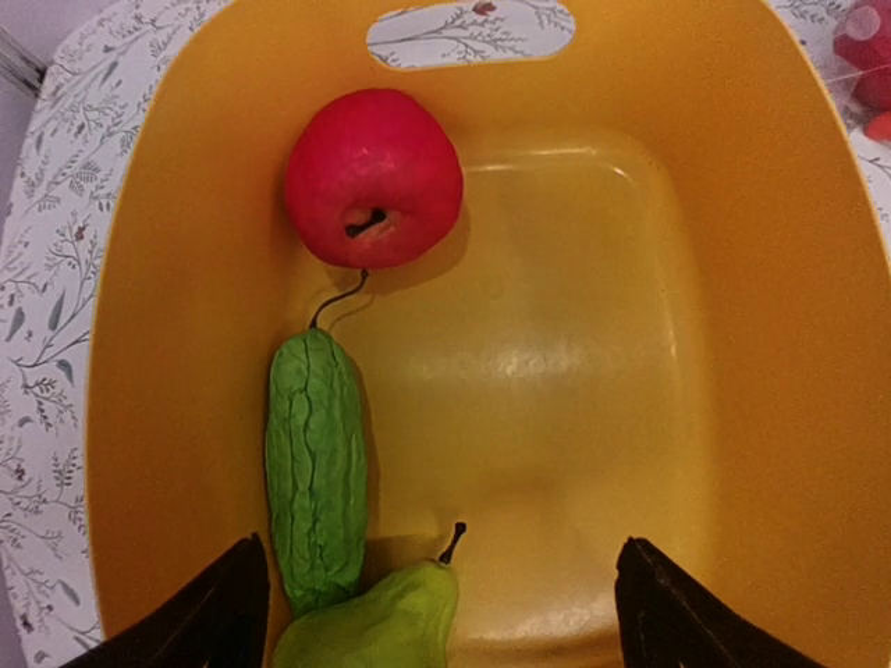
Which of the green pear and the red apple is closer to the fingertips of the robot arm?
Looks like the green pear.
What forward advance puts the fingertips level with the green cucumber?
Approximately 0.066 m.
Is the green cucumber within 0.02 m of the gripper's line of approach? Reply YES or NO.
NO.
